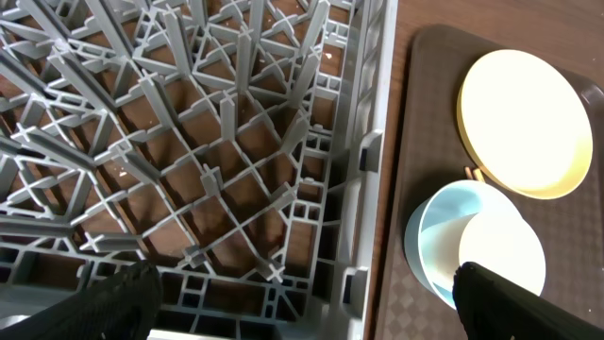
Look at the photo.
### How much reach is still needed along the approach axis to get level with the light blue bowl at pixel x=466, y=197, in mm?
Close to 190 mm.

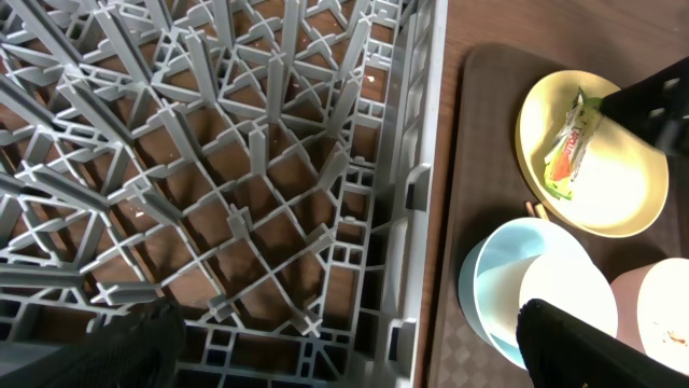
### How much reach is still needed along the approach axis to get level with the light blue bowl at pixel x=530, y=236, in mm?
Close to 187 mm.

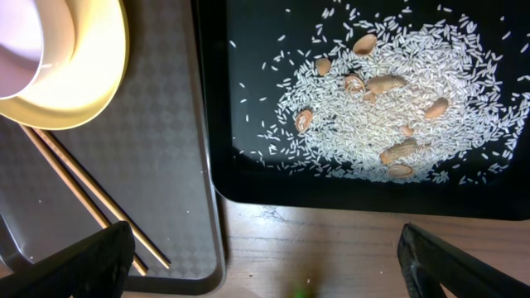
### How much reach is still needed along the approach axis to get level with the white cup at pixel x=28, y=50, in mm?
Close to 188 mm.

